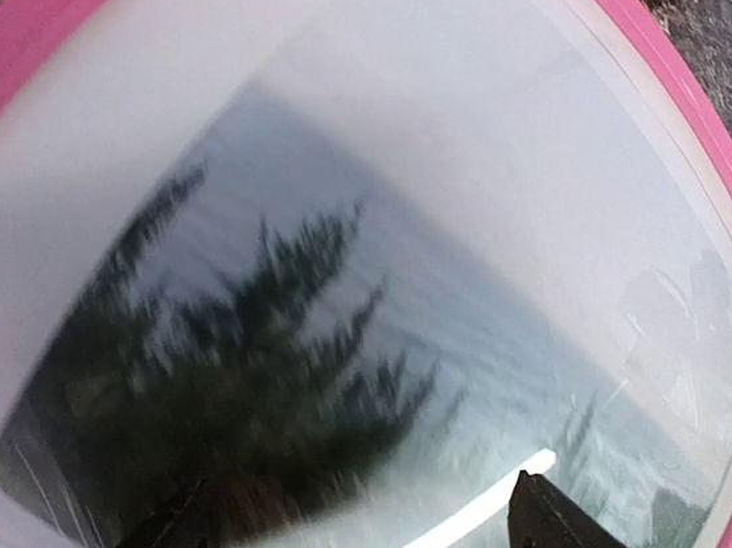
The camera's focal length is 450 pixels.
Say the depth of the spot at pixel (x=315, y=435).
The depth is 11.7 cm.
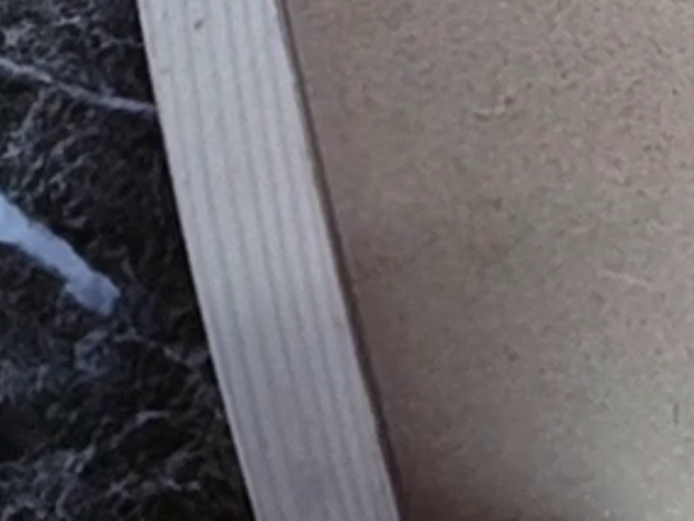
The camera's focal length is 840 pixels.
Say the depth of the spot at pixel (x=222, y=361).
The depth is 8.5 cm.
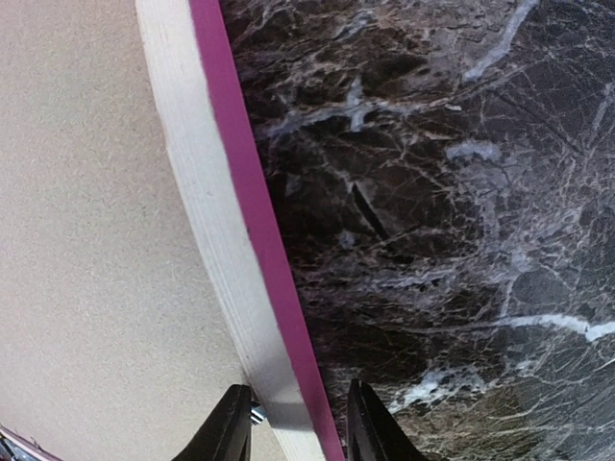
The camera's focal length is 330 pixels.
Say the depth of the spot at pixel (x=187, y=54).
The depth is 6.3 cm.
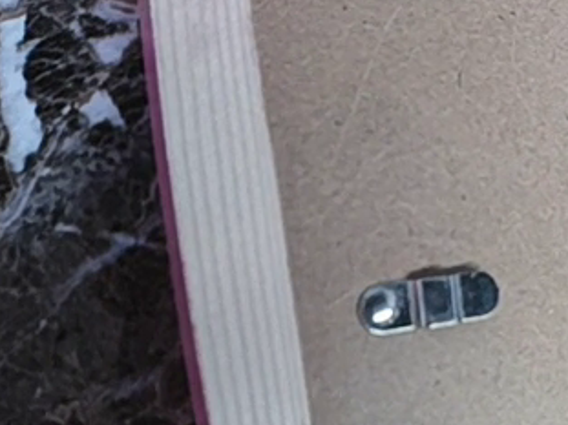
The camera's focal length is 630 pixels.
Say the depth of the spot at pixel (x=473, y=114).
The depth is 10.6 cm.
